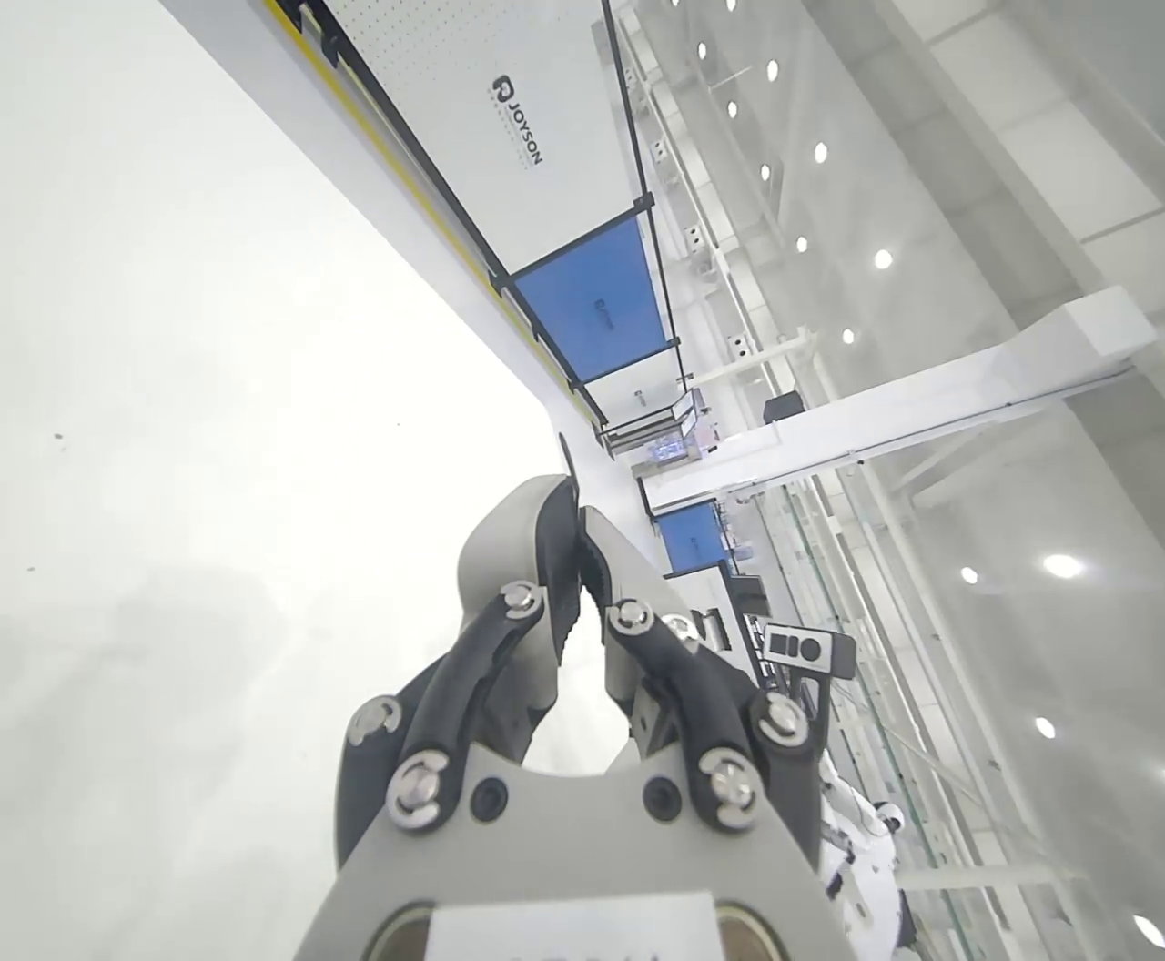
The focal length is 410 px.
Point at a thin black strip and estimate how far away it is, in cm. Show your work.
Pixel: (644, 201)
Edges: (504, 285), (653, 198)
Span in pixels = sqrt((653 - 504)^2 + (285 - 198)^2) = 173 px
Physical span: about 92.5 cm
Distance = focal length * physical span / span in pixels = 410 * 92.5 / 173 = 219.2 cm
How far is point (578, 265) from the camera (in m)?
2.38
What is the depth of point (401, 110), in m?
1.67
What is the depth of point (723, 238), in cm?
508.1
